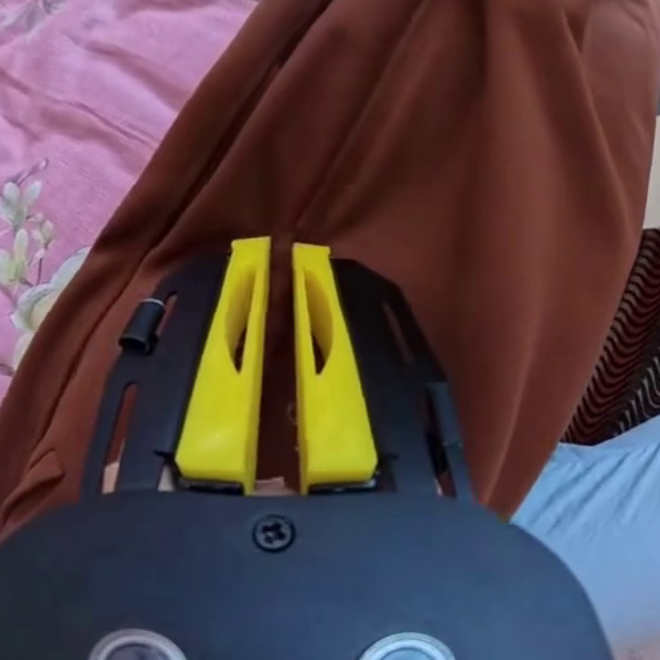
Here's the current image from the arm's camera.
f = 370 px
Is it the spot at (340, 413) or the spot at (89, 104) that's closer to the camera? spot at (340, 413)
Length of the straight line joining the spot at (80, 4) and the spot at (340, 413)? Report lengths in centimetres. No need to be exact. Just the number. 33
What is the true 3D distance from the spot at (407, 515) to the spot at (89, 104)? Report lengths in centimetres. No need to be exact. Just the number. 26
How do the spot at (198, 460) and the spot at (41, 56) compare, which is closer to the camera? spot at (198, 460)
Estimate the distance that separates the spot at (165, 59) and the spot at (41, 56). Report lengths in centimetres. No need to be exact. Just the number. 11
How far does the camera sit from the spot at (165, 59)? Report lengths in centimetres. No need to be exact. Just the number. 18
